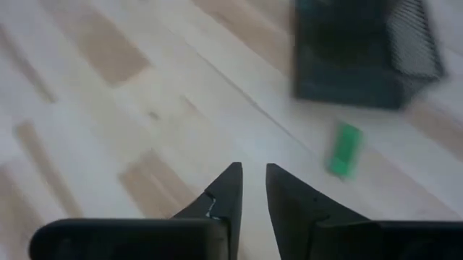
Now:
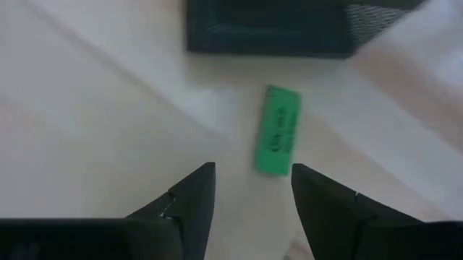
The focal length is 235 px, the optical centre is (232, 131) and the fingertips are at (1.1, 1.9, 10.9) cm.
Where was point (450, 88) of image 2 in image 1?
out of view
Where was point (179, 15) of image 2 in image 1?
[288, 78]
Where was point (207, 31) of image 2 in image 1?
[305, 85]
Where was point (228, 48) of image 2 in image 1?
[316, 98]
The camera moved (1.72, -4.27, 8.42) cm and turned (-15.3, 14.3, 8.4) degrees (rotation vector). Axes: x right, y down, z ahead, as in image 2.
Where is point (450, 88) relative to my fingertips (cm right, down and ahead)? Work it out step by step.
Same point in image 1: out of view, so can't triangulate
Estimated depth ≈ 16.3 cm
Right of the camera ≈ 15.3 cm
Down from the camera ≈ -3.0 cm
Offset = (right, down, depth) − fingertips = (15.3, -3.0, 16.3) − (1.1, 1.9, 10.9) = (14.2, -4.9, 5.4) cm
Would closing now pinch that exact spot? no
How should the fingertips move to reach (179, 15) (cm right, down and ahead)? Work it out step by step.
Same point in image 1: (288, 78)
Lens distortion: small
Corrected for the turn = (288, 78) rotated by (15.3, -14.3, -8.4) degrees = (217, 4)
Disparity in x = 217 − 179 = 38 px
Pixels from centre = 217 − 232 = -15 px
Depth = (focal length × move right − pixels from centre × move ahead) / disparity = (235 × 1.72 − (-15) × 8.42) / 38 = (404.2 − (-126.3)) / 38 = 530.5 / 38 = 14.0 cm
Right of the camera = (x − centre x) × depth / focal length = (179 − 232) × 14.0 / 235 = -3.2 cm
Down from the camera = (y − centre y) × depth / focal length = (15 − 131) × 14.0 / 235 = -6.9 cm
Offset = (right, down, depth) − fingertips = (-3.2, -6.9, 14.0) − (1.1, 1.9, 10.9) = (-4.3, -8.8, 3.1) cm
Would closing now pinch that exact spot? no
